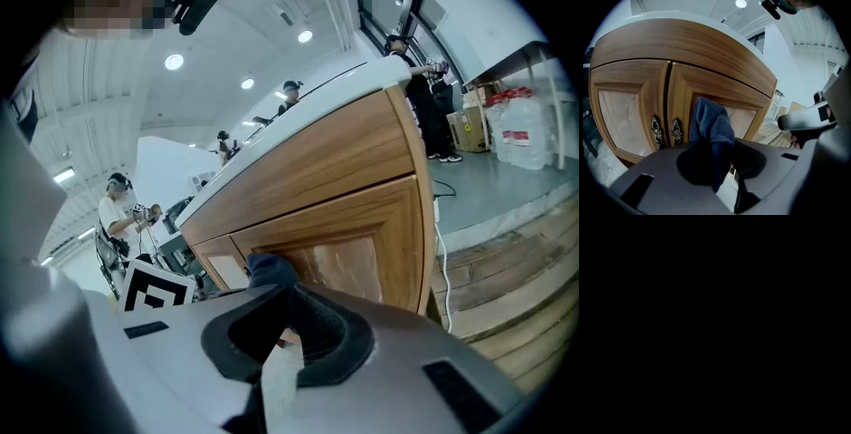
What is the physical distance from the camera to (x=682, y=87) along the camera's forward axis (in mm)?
79

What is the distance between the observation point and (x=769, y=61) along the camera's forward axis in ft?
0.418

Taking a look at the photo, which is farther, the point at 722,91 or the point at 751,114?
the point at 751,114

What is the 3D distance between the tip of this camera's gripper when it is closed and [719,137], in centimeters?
4.7

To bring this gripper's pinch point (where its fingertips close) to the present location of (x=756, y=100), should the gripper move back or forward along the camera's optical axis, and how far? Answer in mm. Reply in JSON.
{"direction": "forward", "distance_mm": 38}

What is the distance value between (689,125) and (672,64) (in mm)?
97

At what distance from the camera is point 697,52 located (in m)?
0.070

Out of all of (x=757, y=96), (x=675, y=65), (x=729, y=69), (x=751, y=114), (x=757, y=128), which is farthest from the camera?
(x=757, y=128)

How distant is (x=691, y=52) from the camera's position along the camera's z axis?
0.066 m

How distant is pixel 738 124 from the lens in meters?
0.164

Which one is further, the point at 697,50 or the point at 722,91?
the point at 722,91

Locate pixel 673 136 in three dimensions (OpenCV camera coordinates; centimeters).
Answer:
(-7.9, 5.3, 9.4)

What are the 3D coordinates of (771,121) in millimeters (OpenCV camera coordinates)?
(1510, 414, 1424)

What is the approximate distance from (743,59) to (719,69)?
58 millimetres

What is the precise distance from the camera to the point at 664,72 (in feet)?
0.204

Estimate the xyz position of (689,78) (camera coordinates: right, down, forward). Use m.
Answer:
(-0.039, -0.039, 0.078)

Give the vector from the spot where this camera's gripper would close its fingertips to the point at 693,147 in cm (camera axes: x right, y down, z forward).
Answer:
(-3.4, -1.1, -5.2)

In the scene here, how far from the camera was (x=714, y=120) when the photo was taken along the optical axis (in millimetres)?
83

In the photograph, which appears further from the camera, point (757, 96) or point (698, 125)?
point (757, 96)

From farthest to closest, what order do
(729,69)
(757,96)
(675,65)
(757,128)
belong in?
(757,128)
(757,96)
(729,69)
(675,65)

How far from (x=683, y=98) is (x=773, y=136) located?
140.6cm

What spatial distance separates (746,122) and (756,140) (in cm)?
75.3

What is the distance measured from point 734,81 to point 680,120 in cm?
11.4

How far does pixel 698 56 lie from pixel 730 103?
9.7 centimetres

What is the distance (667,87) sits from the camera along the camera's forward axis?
0.071 m

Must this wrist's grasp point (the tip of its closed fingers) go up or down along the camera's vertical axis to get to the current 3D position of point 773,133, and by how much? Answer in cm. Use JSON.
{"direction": "down", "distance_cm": 46.2}

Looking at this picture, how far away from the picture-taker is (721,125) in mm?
78
